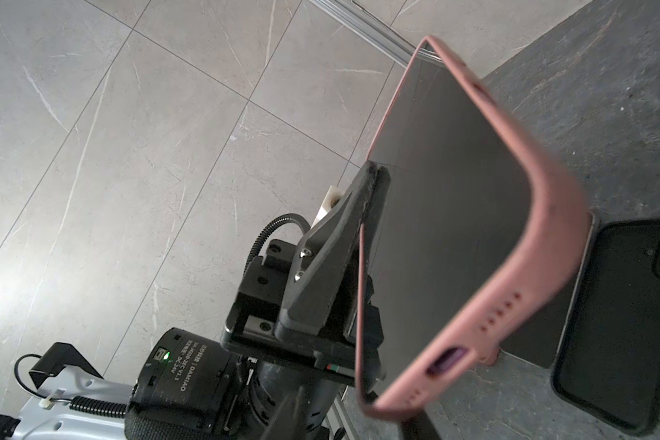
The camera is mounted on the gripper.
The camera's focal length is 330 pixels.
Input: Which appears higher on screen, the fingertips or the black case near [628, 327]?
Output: The black case near [628, 327]
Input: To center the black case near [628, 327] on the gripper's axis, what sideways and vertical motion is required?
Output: Right: 8.4 inches and down: 3.7 inches
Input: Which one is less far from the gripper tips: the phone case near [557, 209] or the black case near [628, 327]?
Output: Nearer: the phone case
